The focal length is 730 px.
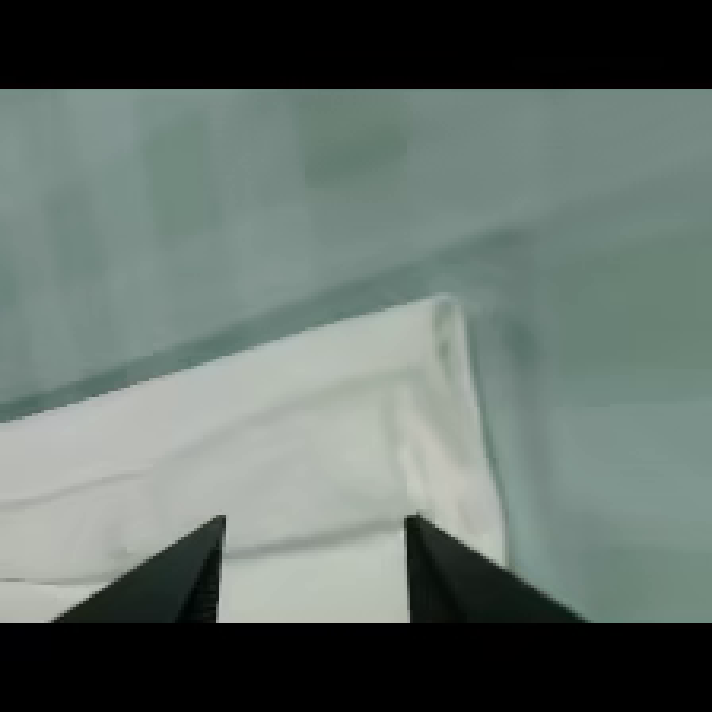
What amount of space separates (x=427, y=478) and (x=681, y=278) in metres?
0.097

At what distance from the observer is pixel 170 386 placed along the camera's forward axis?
1.040 feet

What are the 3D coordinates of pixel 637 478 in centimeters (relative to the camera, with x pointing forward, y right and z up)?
(19.1, 8.6, -2.2)

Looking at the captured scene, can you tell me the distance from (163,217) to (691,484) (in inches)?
8.24

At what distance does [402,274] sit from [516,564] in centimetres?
9.5

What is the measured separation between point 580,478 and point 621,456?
13 mm

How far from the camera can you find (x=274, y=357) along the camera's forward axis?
27.0 centimetres

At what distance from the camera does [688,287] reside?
175mm

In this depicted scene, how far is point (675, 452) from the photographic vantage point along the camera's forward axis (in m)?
0.183

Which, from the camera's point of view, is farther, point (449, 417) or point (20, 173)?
point (20, 173)

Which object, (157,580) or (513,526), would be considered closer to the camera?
(157,580)

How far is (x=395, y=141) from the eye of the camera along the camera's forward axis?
0.708 feet

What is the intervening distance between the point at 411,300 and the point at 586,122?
7.0 cm

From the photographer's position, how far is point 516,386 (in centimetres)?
20.9

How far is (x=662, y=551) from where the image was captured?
0.626ft

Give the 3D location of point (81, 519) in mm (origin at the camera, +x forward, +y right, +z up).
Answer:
(390, -122, -66)

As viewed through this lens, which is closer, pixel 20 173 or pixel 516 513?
pixel 516 513

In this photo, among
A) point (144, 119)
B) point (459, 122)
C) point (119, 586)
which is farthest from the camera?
point (144, 119)

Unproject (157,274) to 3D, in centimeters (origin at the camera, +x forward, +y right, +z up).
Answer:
(30.2, -6.3, 5.0)

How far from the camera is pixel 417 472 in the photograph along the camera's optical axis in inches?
9.41

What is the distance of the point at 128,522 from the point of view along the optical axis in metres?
0.365

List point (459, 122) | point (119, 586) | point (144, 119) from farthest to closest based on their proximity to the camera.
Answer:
point (144, 119), point (459, 122), point (119, 586)

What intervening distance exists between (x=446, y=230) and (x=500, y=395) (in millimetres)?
51
